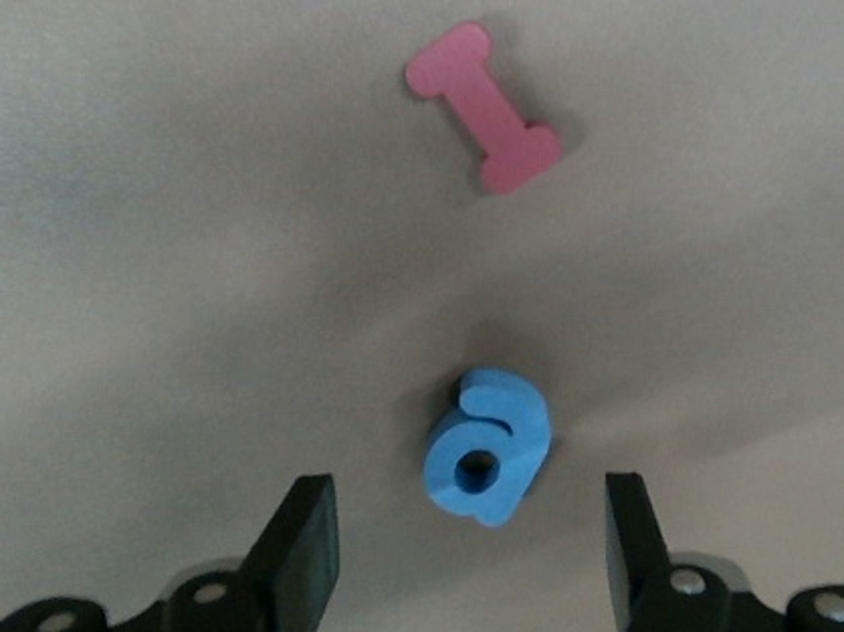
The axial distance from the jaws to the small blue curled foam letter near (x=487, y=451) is 0.3 in.
